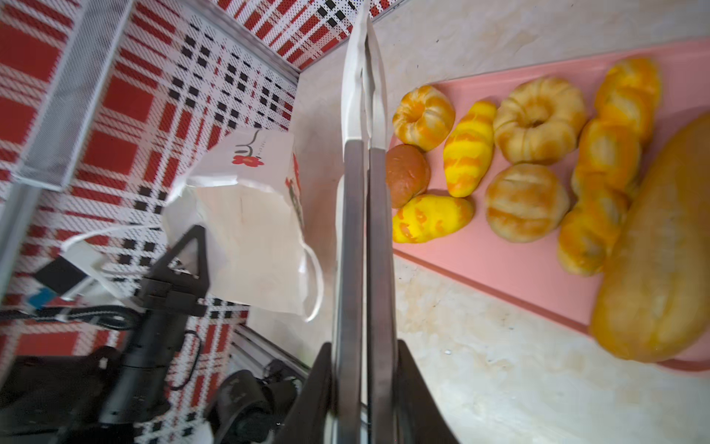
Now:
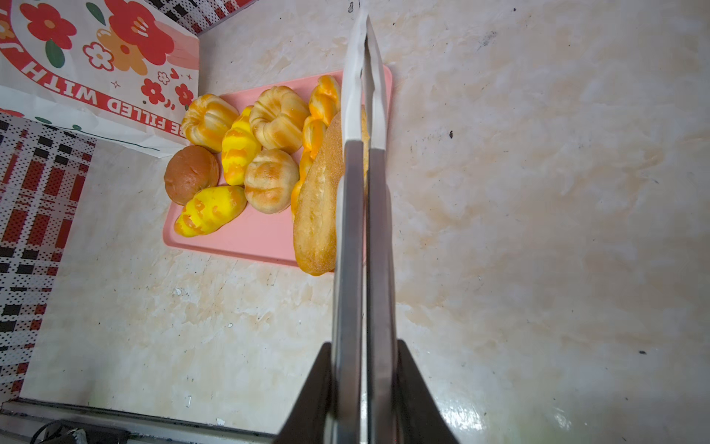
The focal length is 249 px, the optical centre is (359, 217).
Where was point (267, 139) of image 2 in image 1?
[525, 150]
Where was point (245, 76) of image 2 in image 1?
[459, 58]
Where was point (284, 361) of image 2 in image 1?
[532, 428]
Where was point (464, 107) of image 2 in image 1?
out of view
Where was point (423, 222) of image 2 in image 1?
out of view
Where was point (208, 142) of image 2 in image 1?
[422, 141]
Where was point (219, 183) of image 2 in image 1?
[428, 188]
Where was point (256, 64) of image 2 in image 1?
[476, 42]
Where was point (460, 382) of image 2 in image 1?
out of view
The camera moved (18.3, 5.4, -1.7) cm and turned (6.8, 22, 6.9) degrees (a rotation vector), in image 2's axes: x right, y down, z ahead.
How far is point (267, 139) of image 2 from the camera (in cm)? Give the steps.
In image 1: (525, 150)
Lens distortion: small
With the camera's turn undone = (525, 150) rotated by (-6.8, -22, -6.9) degrees = (403, 177)
Parallax in x = 403 − 267 = 136 px
Pixels from centre = 403 − 359 = 44 px
Depth = (focal length × move right − pixels from centre × move ahead) / parallax = (249 × 18.3 − 44 × (-1.7)) / 136 = (4556.7 − (-74.8)) / 136 = 4631.5 / 136 = 34.1 cm
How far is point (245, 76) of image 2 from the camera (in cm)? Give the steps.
In image 1: (459, 58)
Lens distortion: small, but non-square pixels can throw off triangulation
Depth by eye ≈ 46.9 cm
